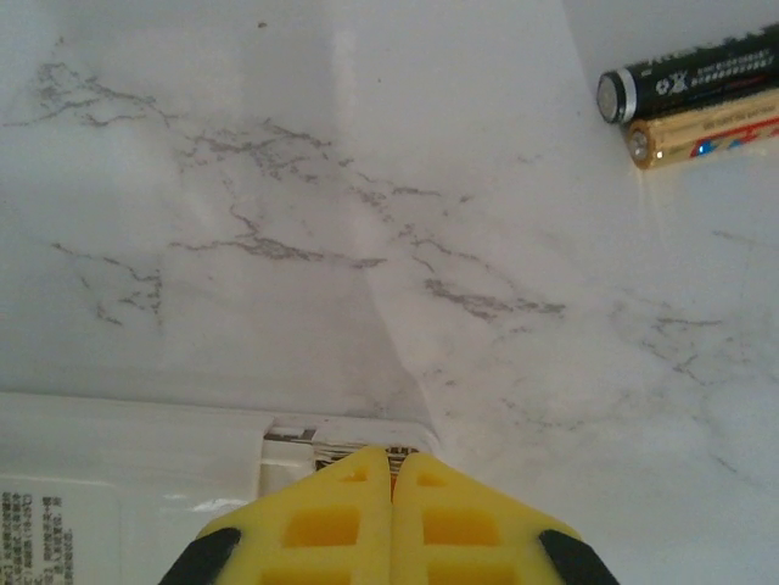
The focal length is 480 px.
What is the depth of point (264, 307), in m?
0.105
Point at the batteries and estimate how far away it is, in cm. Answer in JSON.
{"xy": [700, 83], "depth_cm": 8.7}
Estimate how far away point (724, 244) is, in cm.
9.8
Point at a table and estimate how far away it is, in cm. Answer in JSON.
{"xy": [245, 183], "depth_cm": 10.4}
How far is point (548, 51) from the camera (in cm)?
9.7
